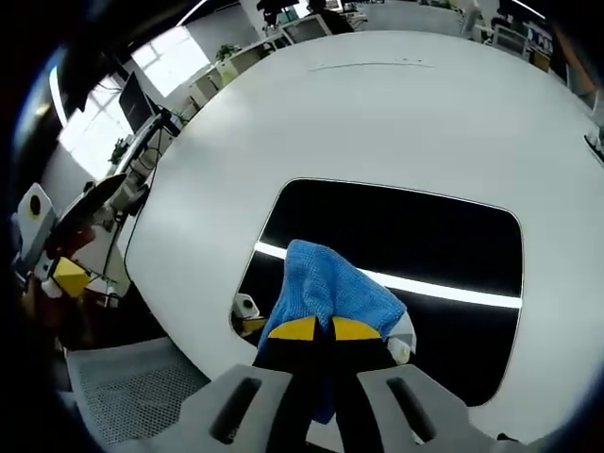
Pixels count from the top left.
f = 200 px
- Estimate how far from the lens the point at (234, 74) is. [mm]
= 2574
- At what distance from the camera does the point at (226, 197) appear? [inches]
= 9.3
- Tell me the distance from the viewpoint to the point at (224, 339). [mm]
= 153
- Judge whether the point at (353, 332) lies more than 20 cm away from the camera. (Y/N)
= N.
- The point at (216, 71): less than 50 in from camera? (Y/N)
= N.
